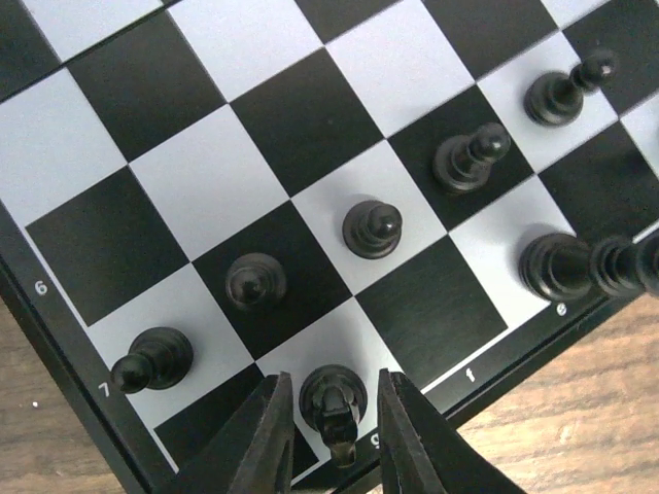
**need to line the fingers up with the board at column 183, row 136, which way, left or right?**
left

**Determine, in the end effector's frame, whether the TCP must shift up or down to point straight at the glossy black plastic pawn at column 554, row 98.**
up

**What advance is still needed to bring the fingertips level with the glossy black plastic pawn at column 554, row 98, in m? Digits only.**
0.044

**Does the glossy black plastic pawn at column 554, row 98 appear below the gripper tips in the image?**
no

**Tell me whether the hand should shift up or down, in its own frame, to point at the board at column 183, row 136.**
up

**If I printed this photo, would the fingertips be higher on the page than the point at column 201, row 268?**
no

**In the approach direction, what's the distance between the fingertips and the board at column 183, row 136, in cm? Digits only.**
4.0

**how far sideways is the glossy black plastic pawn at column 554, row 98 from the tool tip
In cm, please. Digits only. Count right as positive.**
5.9

